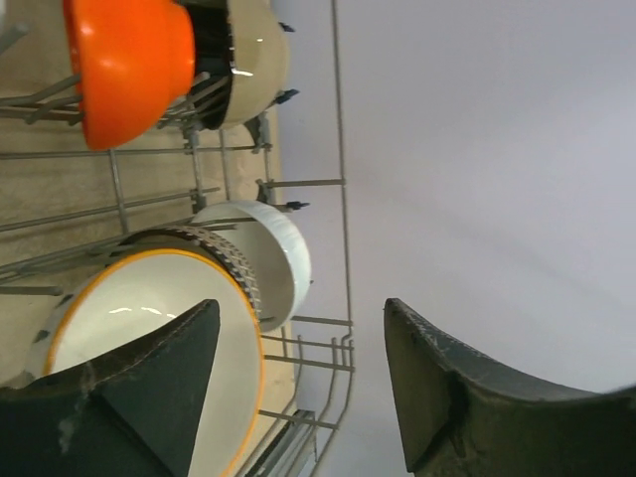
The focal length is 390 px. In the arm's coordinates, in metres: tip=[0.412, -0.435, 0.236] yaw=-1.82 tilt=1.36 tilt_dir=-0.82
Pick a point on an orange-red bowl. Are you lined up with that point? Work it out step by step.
Orange-red bowl: at (131, 47)
Going straight down, the gripper lands at: (143, 304)
Error right in the image ≈ -0.017 m
Error up in the image ≈ 0.118 m
Image right, in the arm's axes = (cos(yaw), sin(yaw)) = (cos(-1.82), sin(-1.82)) = (-0.247, -0.969)
Image up, in the arm's axes = (-sin(yaw), cos(yaw)) = (0.969, -0.247)
Move = error right * image right + error up * image up = -0.017 * (-0.247, -0.969) + 0.118 * (0.969, -0.247) = (0.119, -0.013) m
Goal = tip + move = (0.412, -0.435) + (0.119, -0.013) = (0.531, -0.448) m
Distance to move = sqrt(0.119^2 + (-0.013)^2) = 0.120 m
Lined up (within 0.02 m)? 0.120 >= 0.02, so no
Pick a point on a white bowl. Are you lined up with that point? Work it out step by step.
White bowl: at (272, 243)
Going straight down, the gripper lands at: (143, 304)
Error right in the image ≈ 0.127 m
Error up in the image ≈ 0.043 m
Image right, in the arm's axes = (cos(yaw), sin(yaw)) = (cos(-1.82), sin(-1.82)) = (-0.247, -0.969)
Image up, in the arm's axes = (-sin(yaw), cos(yaw)) = (0.969, -0.247)
Move = error right * image right + error up * image up = 0.127 * (-0.247, -0.969) + 0.043 * (0.969, -0.247) = (0.010, -0.134) m
Goal = tip + move = (0.412, -0.435) + (0.010, -0.134) = (0.422, -0.569) m
Distance to move = sqrt(0.010^2 + (-0.134)^2) = 0.134 m
Lined up (within 0.02 m)? 0.134 >= 0.02, so no
